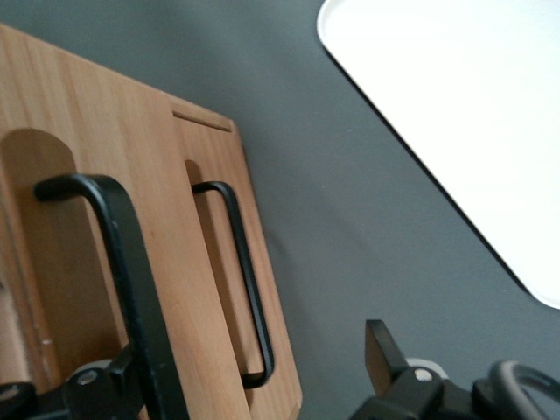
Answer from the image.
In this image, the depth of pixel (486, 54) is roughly 31.4 centimetres.
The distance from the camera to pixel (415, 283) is 35.5 centimetres.
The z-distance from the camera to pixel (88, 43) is 44.6 centimetres.
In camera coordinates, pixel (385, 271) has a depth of 36.3 centimetres.
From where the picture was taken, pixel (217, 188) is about 27.1 centimetres away.
